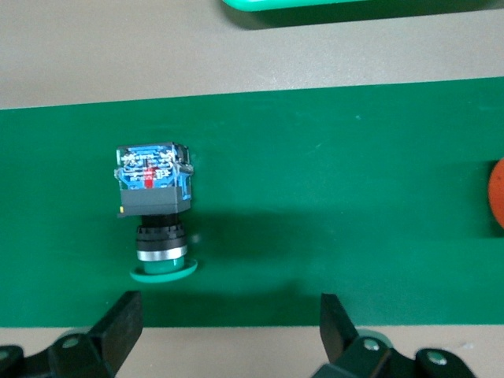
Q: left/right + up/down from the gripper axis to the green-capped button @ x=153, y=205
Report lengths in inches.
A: The gripper should go 1.8 inches left and 2.0 inches up.
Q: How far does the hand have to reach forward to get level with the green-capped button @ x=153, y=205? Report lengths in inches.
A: 0.6 inches ahead.
